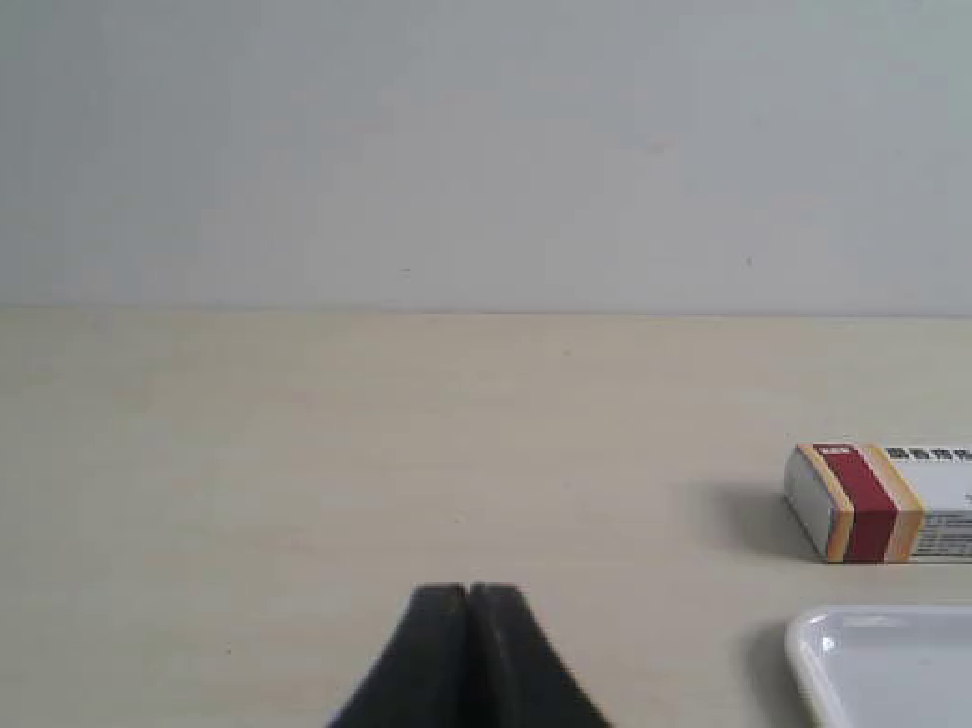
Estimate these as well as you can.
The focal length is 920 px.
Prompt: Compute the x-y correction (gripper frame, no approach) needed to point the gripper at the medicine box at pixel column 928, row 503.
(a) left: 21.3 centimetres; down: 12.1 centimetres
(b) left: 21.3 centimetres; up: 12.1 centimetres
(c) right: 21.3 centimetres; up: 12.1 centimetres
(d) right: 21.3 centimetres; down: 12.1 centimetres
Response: (d) right: 21.3 centimetres; down: 12.1 centimetres

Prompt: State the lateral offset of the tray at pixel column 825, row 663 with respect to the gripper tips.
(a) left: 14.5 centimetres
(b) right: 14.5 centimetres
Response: (b) right: 14.5 centimetres

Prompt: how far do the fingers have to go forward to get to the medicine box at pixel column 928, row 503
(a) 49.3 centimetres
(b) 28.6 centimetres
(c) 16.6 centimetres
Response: (b) 28.6 centimetres

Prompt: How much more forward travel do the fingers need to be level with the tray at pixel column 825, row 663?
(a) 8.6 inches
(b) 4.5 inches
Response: (a) 8.6 inches

